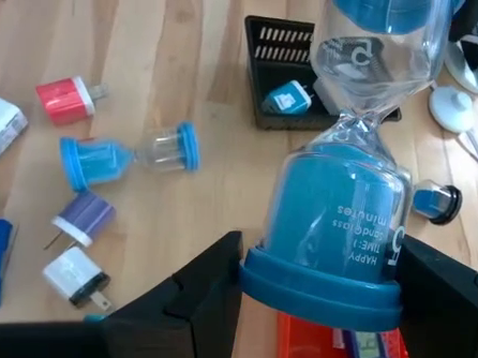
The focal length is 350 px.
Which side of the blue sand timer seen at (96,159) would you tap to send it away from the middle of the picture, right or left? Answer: Right
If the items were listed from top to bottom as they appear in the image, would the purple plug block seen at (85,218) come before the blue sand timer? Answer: No
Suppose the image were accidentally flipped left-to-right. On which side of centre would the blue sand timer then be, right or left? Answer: Right
